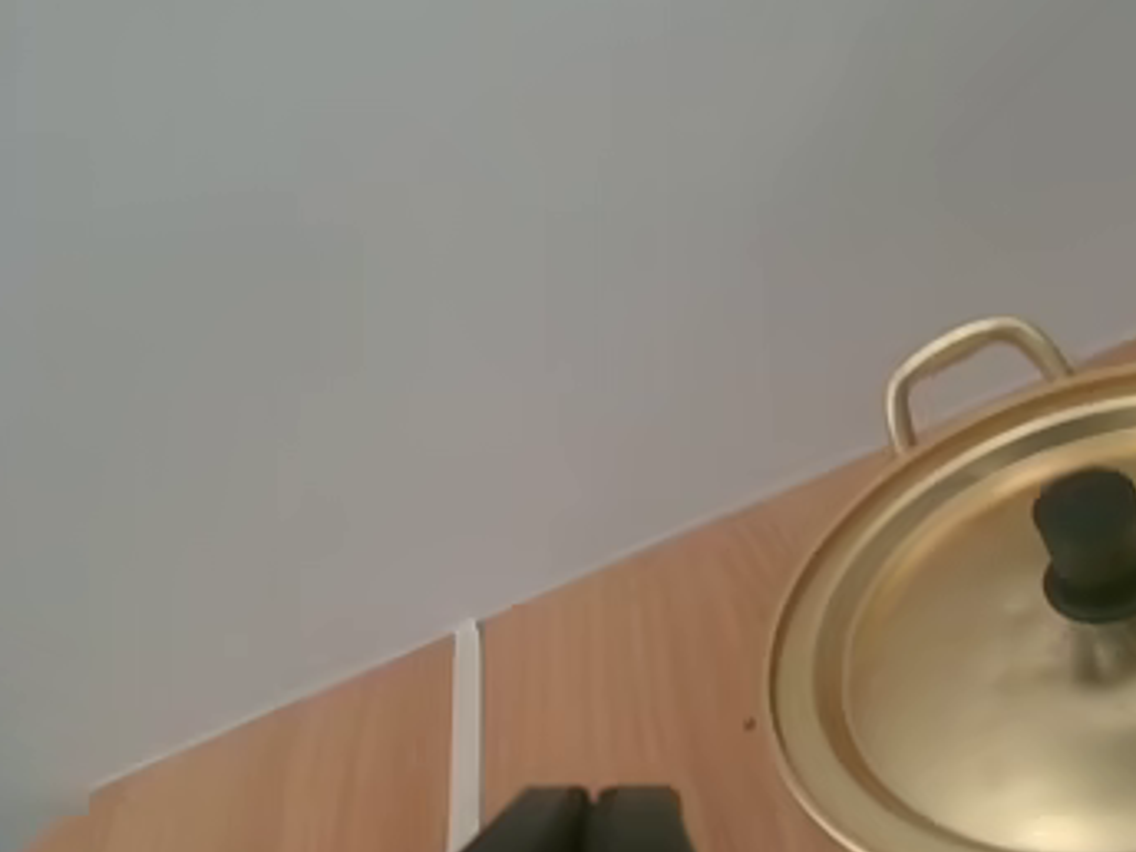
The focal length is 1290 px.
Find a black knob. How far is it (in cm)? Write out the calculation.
Location: (1107, 569)
Opposite edges: (1063, 481), (1125, 619)
Span in the image = sqrt((1125 - 1063)^2 + (619 - 481)^2) = 151 px
Physical span: about 3.3 cm
Distance = focal length * physical span / span in the image = 1290 * 3.3 / 151 = 28.2 cm
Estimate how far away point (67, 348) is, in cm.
43.3
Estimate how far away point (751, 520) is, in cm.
50.2
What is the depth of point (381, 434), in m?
0.470
